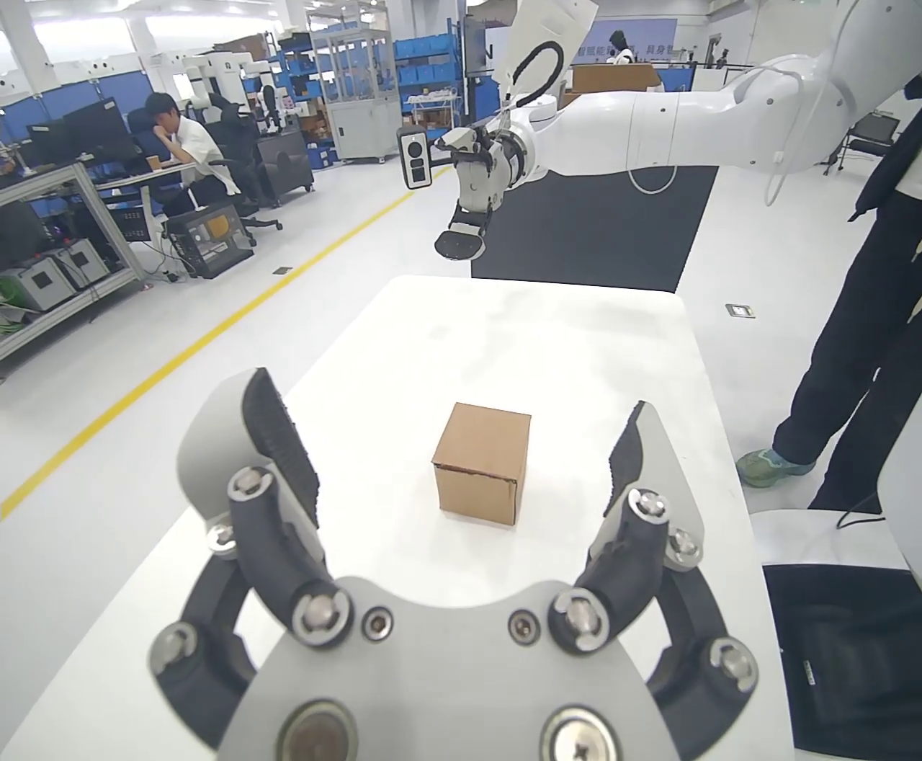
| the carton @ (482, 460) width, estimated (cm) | 8 |
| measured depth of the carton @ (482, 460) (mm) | 314 |
